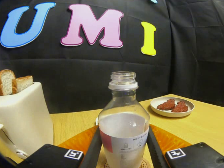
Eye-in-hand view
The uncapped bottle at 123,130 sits 10.1 cm from the camera.
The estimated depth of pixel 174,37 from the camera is 84.0 cm.
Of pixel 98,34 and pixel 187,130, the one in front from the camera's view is pixel 187,130.
